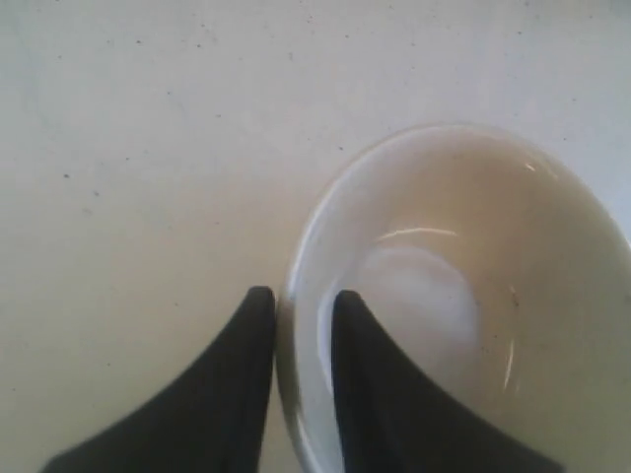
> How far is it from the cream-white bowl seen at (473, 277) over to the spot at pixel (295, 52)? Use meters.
0.12 m
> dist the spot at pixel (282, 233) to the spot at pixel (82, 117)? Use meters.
0.09 m
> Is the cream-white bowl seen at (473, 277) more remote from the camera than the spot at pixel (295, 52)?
No
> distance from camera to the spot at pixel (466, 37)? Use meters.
0.23 m
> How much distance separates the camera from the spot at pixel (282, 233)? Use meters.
0.20 m
